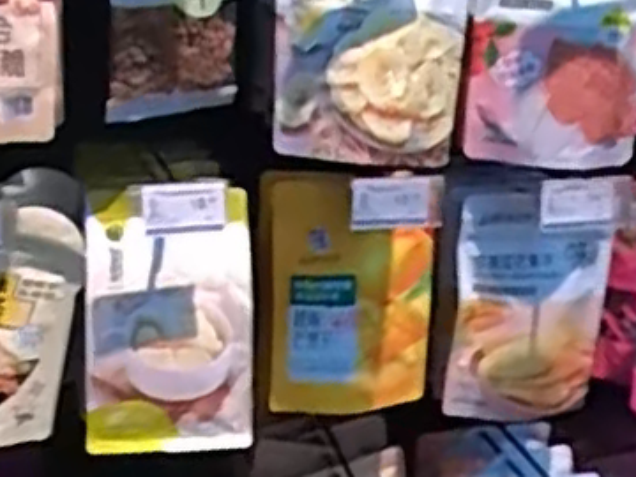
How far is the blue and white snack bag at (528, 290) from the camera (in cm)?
105.5
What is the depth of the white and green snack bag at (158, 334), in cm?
94.7
